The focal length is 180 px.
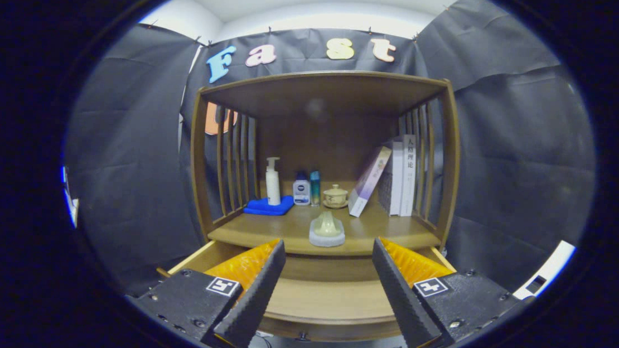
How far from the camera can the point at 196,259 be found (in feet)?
0.887

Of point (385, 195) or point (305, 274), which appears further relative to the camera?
point (385, 195)

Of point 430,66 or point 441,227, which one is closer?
point 441,227

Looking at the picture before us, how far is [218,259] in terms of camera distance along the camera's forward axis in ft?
1.132

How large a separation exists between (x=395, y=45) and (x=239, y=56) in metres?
1.231

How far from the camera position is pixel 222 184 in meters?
0.448

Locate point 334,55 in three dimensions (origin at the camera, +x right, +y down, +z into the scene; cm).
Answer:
(13.9, -94.4, 97.5)

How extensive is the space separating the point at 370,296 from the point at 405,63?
1.523m

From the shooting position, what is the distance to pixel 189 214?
101.9cm

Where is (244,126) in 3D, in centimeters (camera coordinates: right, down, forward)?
(-22.6, -18.1, 56.7)

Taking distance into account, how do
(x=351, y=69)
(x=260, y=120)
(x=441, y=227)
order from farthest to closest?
(x=351, y=69)
(x=260, y=120)
(x=441, y=227)

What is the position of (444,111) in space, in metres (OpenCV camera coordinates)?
(0.278, -0.153, 0.273)

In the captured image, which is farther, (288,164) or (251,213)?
(288,164)

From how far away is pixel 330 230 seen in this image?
342mm

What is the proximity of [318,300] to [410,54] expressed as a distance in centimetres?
171.1

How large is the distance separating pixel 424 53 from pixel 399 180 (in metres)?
1.336

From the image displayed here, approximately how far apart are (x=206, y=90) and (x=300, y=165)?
44.2 cm

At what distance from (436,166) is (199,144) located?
112.6 centimetres

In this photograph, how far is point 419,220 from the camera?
40.0cm

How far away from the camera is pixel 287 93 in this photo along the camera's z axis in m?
0.394

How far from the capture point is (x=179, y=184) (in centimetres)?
99.3

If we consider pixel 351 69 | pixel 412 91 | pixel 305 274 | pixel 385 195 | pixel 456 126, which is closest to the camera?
pixel 456 126

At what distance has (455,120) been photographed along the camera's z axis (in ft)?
0.814
